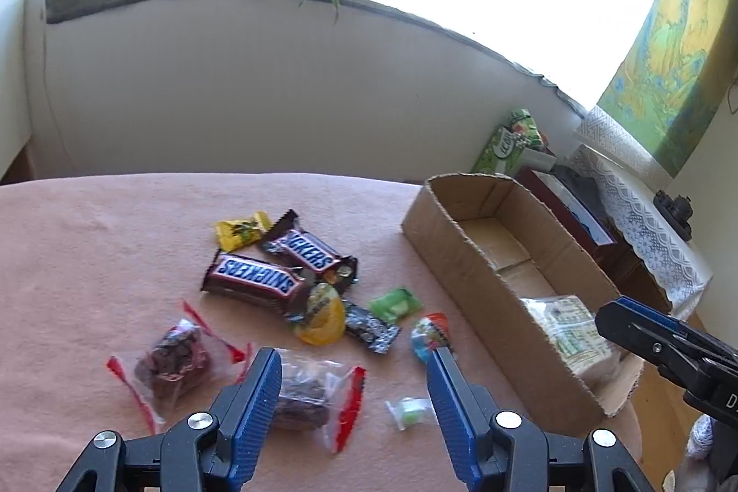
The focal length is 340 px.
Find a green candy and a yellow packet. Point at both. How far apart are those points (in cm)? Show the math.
Green candy: pixel (395, 303), depth ≈ 26.5 cm
Yellow packet: pixel (243, 230), depth ≈ 26.2 cm
Gap across the image ≈ 13.5 cm
Depth gap = 26.5 - 26.2 = 0.3 cm
Total distance = sqrt(gap across the image^2 + depth gap^2) = sqrt(13.5^2 + 0.3^2) = 13.5 cm
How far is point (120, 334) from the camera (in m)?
0.18
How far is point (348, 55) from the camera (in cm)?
59.6
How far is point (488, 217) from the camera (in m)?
0.41
